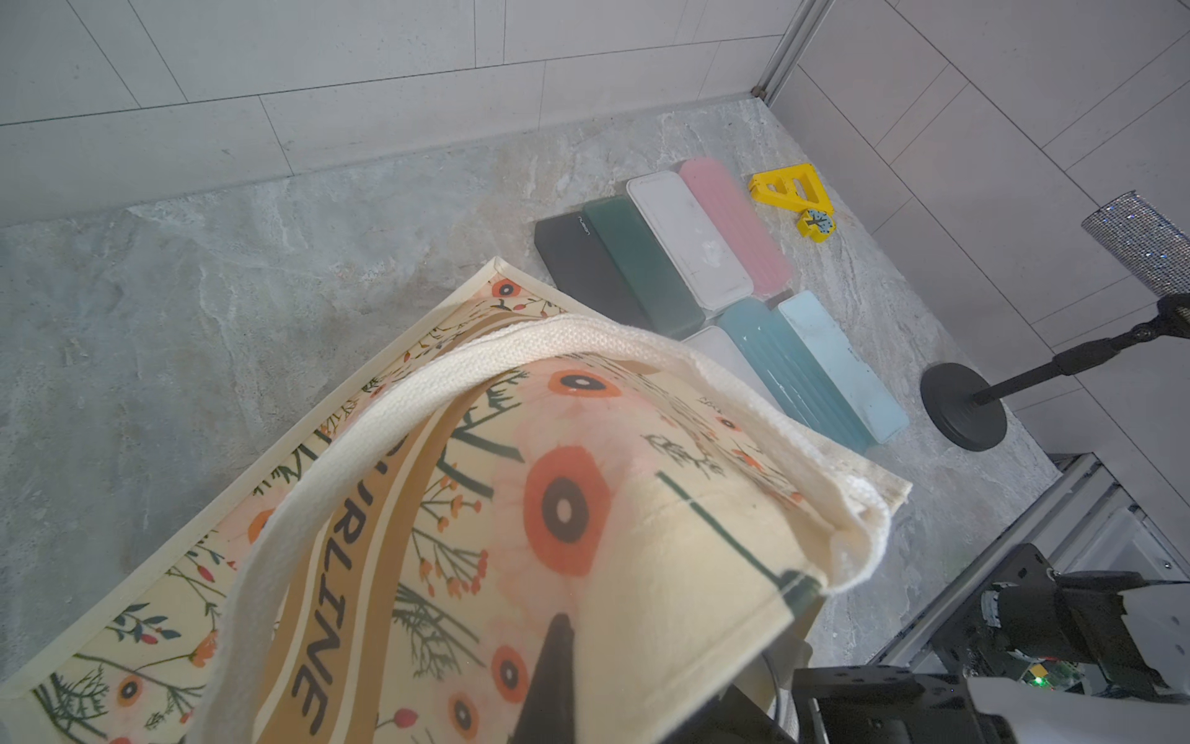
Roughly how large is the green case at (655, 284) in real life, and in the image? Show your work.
Real size ~ 19.5 cm
Edge pixels: (602, 199), (688, 335)
Size in pixels = sqrt((688 - 602)**2 + (335 - 199)**2) = 161 px
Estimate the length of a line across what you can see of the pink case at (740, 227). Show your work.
Real size ~ 22.0 cm
Edge pixels: (697, 158), (780, 290)
Size in pixels = sqrt((780 - 697)**2 + (290 - 158)**2) = 156 px
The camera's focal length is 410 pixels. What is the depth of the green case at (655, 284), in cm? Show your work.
Depth = focal length * real size / size in pixels = 410 * 19.5 / 161 = 49.7 cm
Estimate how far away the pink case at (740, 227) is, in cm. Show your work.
Depth = focal length * real size / size in pixels = 410 * 22.0 / 156 = 57.8 cm
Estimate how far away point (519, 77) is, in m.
0.526
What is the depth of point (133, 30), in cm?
34.2
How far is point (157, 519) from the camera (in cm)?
32.3
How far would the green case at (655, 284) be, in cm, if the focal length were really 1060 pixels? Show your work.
Depth = focal length * real size / size in pixels = 1060 * 19.5 / 161 = 128.4 cm
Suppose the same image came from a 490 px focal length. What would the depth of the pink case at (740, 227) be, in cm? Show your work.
Depth = focal length * real size / size in pixels = 490 * 22.0 / 156 = 69.1 cm
